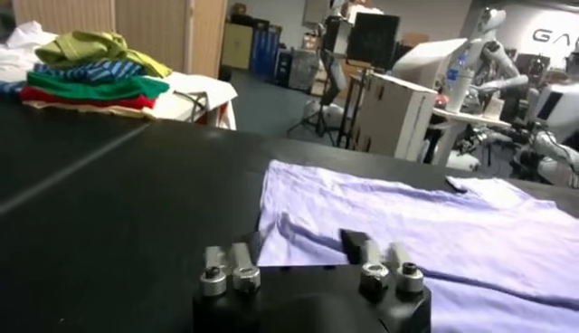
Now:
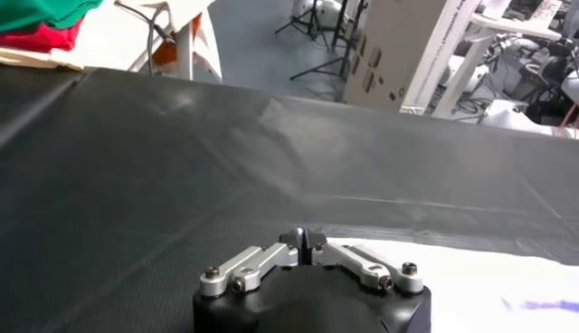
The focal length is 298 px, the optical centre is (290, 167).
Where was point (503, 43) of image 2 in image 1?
[480, 136]
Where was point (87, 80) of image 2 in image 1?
[157, 124]
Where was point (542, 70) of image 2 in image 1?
[520, 158]
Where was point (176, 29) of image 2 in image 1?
[210, 108]
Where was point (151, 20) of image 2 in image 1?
[195, 100]
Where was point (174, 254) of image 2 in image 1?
[204, 185]
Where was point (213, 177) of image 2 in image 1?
[228, 163]
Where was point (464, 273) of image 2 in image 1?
[363, 208]
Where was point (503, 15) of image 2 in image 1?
[460, 111]
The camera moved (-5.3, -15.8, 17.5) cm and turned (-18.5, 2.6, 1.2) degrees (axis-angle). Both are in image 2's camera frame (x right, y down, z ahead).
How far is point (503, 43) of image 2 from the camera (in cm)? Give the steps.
Match in image 1: (480, 136)
Lens distortion: small
Corrected for the turn = (480, 136) rotated by (18.5, -2.6, -1.2) degrees = (476, 30)
Shift in x = 476 - 503 = -27 px
Pixels from centre = 476 - 290 = 186 px
Depth = (focal length · move right - pixels from centre · move ahead) / shift = (298 · (-5.3) - 186 · 17.5) / (-27) = (-1579.4 - 3255) / (-27) = -4834.4 / (-27) = 179.1 cm
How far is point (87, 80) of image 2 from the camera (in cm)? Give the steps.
Match in image 1: (157, 124)
Lens distortion: small
Corrected for the turn = (157, 124) rotated by (18.5, -2.6, -1.2) degrees = (123, 18)
Shift in y = 18 - 80 = -62 px
Pixels from centre = 18 - 167 = -149 px
Depth = (focal length · move down - pixels from centre · move ahead) / shift = (298 · (-15.8) - (-149) · 17.5) / (-62) = (-4708.4 - (-2607.5)) / (-62) = -2100.9 / (-62) = 33.9 cm
